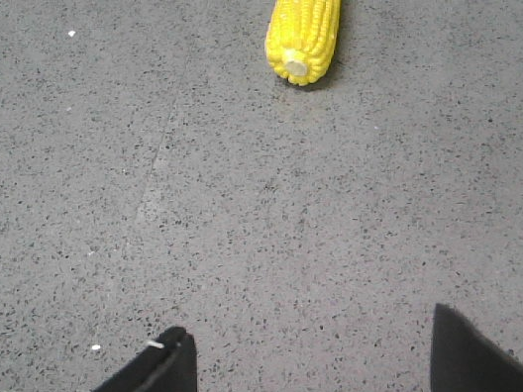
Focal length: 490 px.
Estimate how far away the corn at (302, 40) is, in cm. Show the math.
Real size: about 5.0 cm
Edges: (267, 37), (335, 44)
Size in pixels = sqrt((335 - 267)^2 + (44 - 37)^2) = 68 px
Distance from the camera = focal length * real size / size in pixels = 490 * 5.0 / 68 = 36.0 cm
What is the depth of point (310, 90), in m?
0.381
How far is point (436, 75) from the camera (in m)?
0.385
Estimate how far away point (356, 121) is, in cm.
36.2
